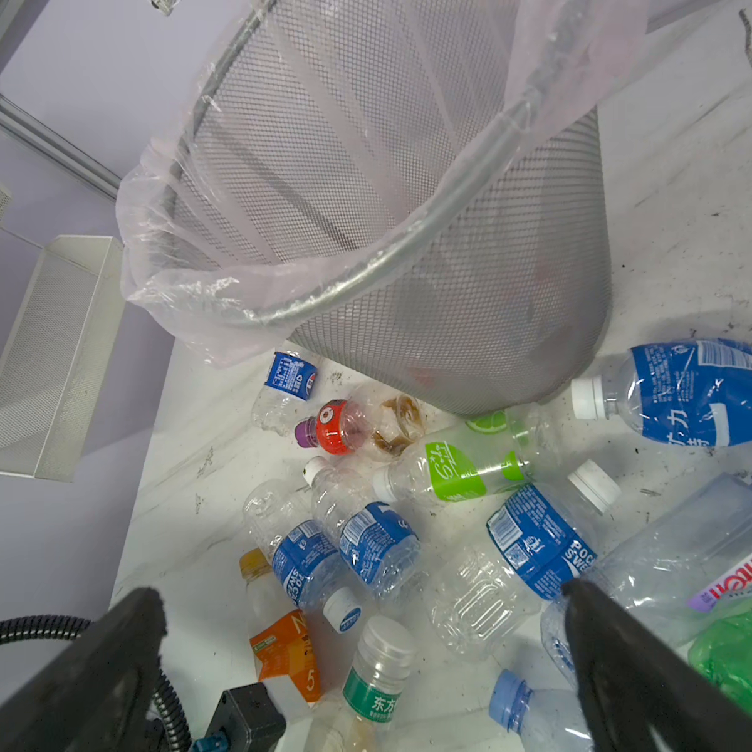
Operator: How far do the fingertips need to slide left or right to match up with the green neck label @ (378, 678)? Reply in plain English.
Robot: Close to 2 cm right.
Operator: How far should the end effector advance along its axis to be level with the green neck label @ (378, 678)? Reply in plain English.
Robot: Approximately 11 cm.
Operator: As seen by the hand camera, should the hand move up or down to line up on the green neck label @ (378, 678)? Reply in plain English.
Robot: Down, toward the green neck label @ (378, 678).
